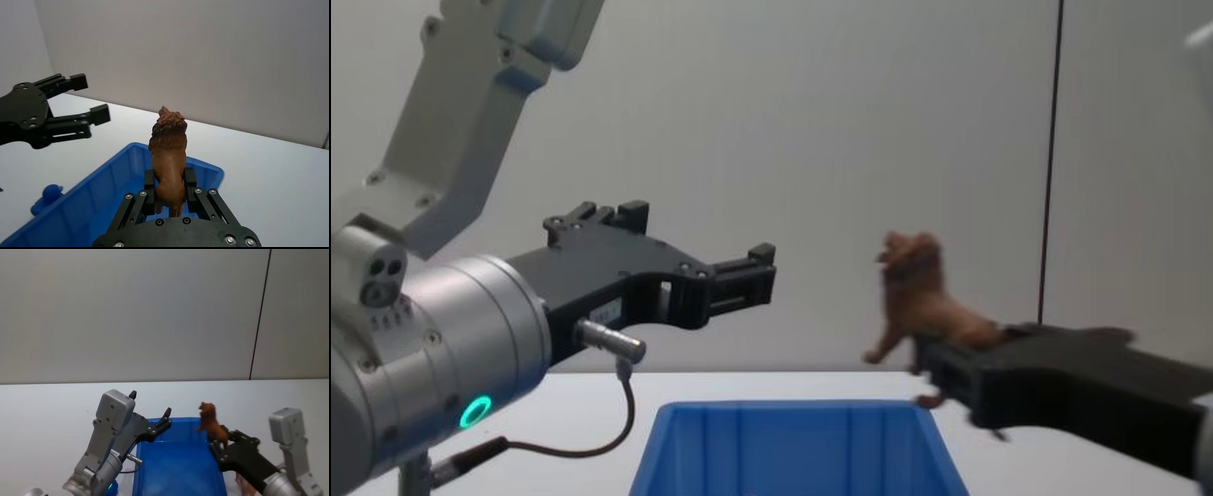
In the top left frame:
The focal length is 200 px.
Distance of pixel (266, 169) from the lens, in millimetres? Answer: 412 mm.
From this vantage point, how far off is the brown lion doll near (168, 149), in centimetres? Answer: 16.9 cm.
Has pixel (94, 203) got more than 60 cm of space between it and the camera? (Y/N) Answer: N.
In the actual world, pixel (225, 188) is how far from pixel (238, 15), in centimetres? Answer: 37.0 cm.
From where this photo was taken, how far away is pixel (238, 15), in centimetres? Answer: 44.6 cm.
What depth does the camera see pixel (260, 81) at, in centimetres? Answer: 47.8 cm.
